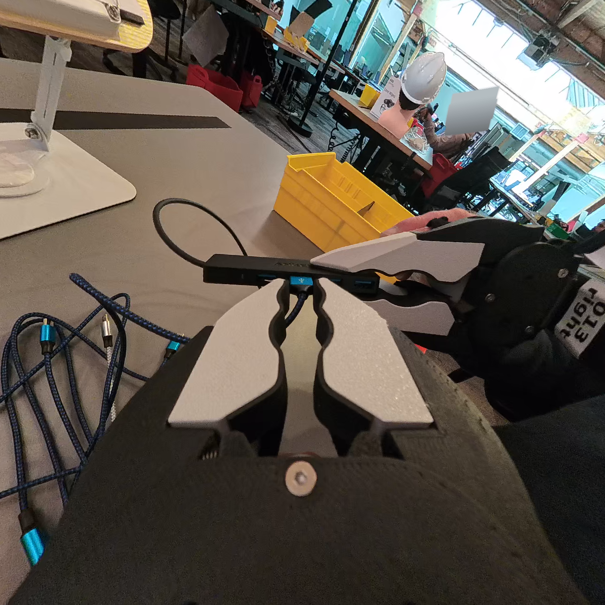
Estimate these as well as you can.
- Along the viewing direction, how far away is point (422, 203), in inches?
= 89.6
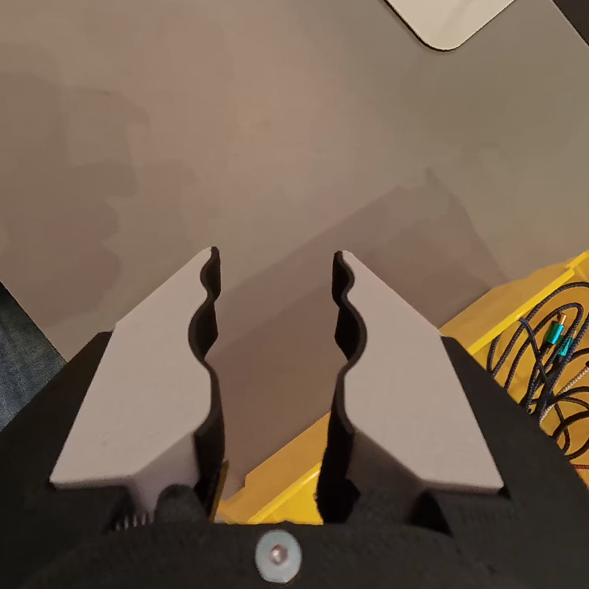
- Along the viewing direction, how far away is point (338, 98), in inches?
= 13.5
